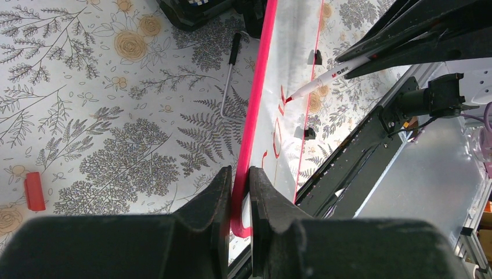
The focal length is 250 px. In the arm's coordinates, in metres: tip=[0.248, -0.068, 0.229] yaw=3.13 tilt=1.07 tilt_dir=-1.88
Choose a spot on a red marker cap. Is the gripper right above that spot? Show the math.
Red marker cap: pixel (33, 188)
Where the gripper would land: (168, 172)
Gap right in the picture ≈ -0.142 m
Gap up in the picture ≈ -0.018 m
Picture right, in the arm's axes = (cos(yaw), sin(yaw)) = (cos(3.13), sin(3.13)) = (-1.000, 0.012)
Picture up, in the arm's axes = (-sin(yaw), cos(yaw)) = (-0.012, -1.000)
Move = gap right * picture right + gap up * picture up = -0.142 * (-1.000, 0.012) + (-0.018) * (-0.012, -1.000) = (0.142, 0.016) m
Target = tip + move = (0.248, -0.068) + (0.142, 0.016) = (0.390, -0.052) m
Length of the move = sqrt(0.142^2 + 0.016^2) = 0.143 m
Lined up (within 0.02 m)? 0.143 >= 0.02, so no
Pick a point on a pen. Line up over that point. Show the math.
Pen: pixel (347, 66)
Where the gripper would land: (168, 172)
Gap right in the picture ≈ 0.102 m
Gap up in the picture ≈ 0.090 m
Picture right, in the arm's axes = (cos(yaw), sin(yaw)) = (cos(3.13), sin(3.13)) = (-1.000, 0.012)
Picture up, in the arm's axes = (-sin(yaw), cos(yaw)) = (-0.012, -1.000)
Move = gap right * picture right + gap up * picture up = 0.102 * (-1.000, 0.012) + 0.090 * (-0.012, -1.000) = (-0.103, -0.089) m
Target = tip + move = (0.248, -0.068) + (-0.103, -0.089) = (0.145, -0.157) m
Length of the move = sqrt((-0.103)^2 + (-0.089)^2) = 0.136 m
Lined up already (within 0.02 m)? 0.136 >= 0.02, so no
